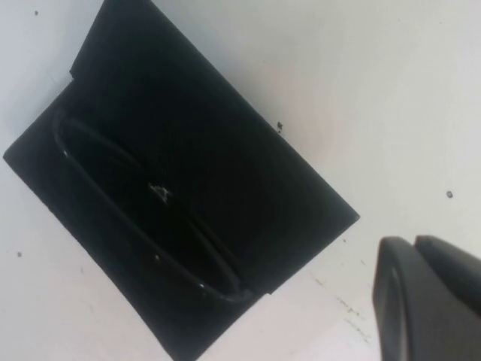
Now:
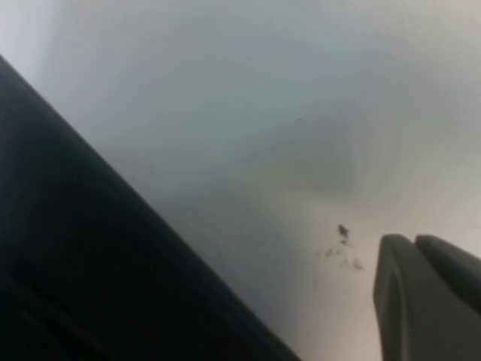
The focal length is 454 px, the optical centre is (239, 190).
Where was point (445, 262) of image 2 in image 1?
on the gripper
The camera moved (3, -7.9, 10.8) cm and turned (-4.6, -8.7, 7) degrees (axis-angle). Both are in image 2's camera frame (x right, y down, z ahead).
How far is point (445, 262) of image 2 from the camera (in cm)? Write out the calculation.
Match in image 1: it moves with the camera, so can't triangulate
Depth: about 9.3 cm
